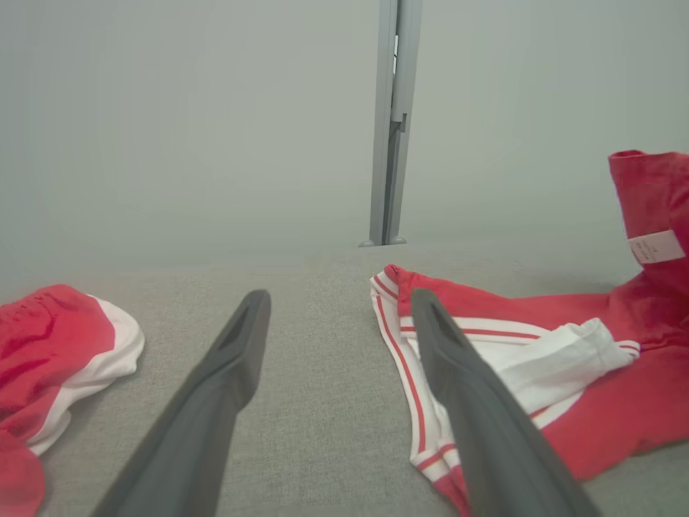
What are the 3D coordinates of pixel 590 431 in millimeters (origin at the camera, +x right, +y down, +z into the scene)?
(140, 99, 190)

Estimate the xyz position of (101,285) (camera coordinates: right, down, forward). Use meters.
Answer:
(-0.256, 0.029, 0.367)

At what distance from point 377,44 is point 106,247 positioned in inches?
25.21

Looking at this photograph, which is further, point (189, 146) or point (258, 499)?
point (189, 146)

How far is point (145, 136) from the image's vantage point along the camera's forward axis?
2.041ft

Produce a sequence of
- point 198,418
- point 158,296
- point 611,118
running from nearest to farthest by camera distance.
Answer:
1. point 198,418
2. point 158,296
3. point 611,118

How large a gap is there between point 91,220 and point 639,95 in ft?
3.749

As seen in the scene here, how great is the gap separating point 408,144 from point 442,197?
0.143 m

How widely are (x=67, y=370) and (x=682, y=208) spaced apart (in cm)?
43.0

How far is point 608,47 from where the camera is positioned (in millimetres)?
679

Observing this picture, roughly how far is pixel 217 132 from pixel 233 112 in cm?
4.6

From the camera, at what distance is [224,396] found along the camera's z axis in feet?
0.227

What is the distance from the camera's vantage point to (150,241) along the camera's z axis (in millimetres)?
704

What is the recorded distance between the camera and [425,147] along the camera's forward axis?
72.5cm

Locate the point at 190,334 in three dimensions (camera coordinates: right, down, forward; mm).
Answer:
(-127, 63, 288)

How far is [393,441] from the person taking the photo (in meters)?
0.201

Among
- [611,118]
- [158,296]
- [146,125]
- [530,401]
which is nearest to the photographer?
[530,401]

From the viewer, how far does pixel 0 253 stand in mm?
665

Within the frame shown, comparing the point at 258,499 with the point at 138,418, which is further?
the point at 138,418

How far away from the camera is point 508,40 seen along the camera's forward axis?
655 millimetres

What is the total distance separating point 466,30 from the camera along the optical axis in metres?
0.638

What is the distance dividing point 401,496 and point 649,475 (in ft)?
0.470
